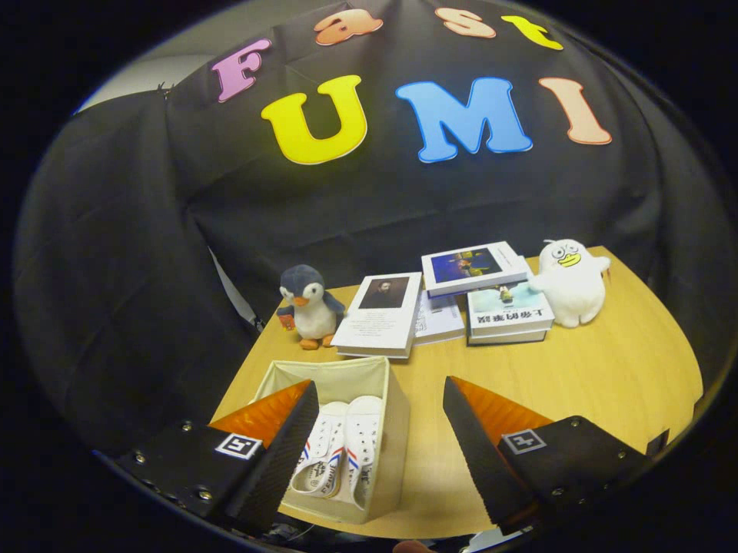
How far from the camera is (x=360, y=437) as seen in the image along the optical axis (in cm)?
30.9

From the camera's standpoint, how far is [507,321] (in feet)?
1.359

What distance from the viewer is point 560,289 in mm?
397

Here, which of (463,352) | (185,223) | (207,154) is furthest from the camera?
(185,223)

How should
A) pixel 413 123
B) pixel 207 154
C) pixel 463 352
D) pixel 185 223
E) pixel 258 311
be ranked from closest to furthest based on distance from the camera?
pixel 463 352
pixel 413 123
pixel 207 154
pixel 185 223
pixel 258 311

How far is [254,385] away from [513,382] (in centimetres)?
60.8

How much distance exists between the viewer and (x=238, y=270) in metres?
1.005

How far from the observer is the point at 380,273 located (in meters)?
0.906

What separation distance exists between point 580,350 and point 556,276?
0.182m

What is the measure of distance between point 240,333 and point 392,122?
1.127 m

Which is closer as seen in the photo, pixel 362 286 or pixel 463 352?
pixel 463 352

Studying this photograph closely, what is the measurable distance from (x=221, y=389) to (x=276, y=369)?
78.2 cm

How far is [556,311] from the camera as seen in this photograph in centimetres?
41.2

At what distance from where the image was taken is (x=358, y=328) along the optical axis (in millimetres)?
535

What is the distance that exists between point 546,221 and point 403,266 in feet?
1.767

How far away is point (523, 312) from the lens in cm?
41.7

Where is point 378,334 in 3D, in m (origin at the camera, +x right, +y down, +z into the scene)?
(0.019, 0.135, 0.499)

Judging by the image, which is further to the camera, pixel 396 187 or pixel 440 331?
pixel 396 187

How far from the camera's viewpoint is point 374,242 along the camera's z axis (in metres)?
0.844

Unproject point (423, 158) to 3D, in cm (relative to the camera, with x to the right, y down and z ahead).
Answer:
(15.7, -40.1, 65.6)

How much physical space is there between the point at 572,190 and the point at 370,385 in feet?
2.803

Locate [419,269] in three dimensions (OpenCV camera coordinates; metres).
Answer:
(0.176, -0.027, 0.872)

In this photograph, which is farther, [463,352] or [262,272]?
[262,272]
